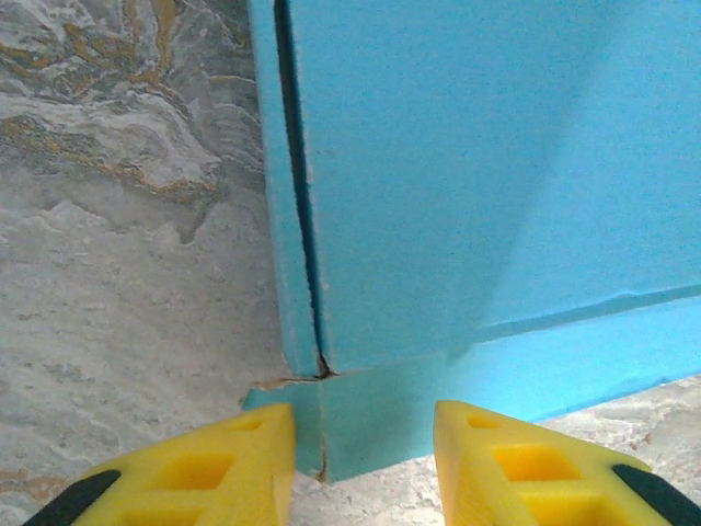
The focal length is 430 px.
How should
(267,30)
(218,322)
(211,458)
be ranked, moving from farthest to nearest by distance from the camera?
(218,322), (267,30), (211,458)

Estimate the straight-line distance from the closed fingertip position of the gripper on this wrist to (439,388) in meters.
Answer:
0.022

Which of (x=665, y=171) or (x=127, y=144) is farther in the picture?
(x=665, y=171)

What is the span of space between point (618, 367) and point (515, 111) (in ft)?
0.256

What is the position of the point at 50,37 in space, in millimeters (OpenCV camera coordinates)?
(-70, -52, 98)

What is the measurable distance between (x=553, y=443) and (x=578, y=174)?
0.077 m

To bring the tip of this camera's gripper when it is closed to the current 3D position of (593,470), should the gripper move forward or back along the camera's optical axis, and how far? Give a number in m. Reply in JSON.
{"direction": "back", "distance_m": 0.032}

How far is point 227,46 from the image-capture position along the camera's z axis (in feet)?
0.362

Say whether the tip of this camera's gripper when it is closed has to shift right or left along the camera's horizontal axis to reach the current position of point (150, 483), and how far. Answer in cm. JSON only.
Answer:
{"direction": "left", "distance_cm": 3.1}

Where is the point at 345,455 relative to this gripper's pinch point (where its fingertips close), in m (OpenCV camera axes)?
(-0.004, 0.009, 0.006)

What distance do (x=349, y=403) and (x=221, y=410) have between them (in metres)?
0.041

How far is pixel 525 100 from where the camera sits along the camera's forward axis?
0.371ft

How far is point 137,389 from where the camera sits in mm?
110

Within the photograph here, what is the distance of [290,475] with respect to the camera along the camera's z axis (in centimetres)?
9.0

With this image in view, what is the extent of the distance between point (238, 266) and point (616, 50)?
12.2 centimetres

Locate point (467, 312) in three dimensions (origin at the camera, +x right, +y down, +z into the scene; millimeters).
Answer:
(27, 12, 105)

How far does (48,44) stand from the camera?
9.8 cm

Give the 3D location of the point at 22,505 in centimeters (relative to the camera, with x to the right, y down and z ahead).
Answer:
(-8.1, 5.9, 10.3)

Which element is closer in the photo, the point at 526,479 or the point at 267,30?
the point at 526,479

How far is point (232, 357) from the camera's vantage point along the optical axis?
117 millimetres

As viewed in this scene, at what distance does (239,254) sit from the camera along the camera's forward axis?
11.5 cm

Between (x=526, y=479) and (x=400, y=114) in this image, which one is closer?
(x=526, y=479)

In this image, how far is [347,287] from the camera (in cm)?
9.7

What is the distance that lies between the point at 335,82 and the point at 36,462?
4.56 inches

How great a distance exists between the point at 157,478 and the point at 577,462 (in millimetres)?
63

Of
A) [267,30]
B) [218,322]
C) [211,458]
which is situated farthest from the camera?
[218,322]

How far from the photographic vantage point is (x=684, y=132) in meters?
0.130
